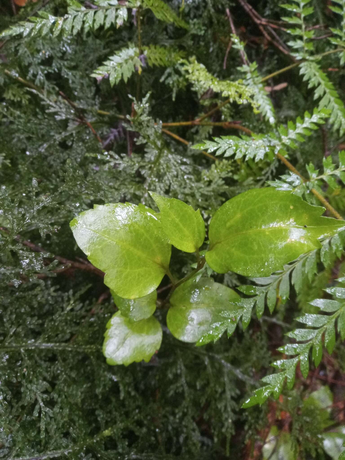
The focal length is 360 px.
the fern leaflet at (266, 140) vs the glossy green leaf at (124, 246) farther: the fern leaflet
the thin branch at (210, 123) real width: 0.2 centimeters
width across the glossy green leaf at (124, 246): 3.5 centimeters
the fern leaflet at (266, 140) len: 6.5 centimeters
the thin branch at (210, 123) distance to camera: 19.0 centimeters
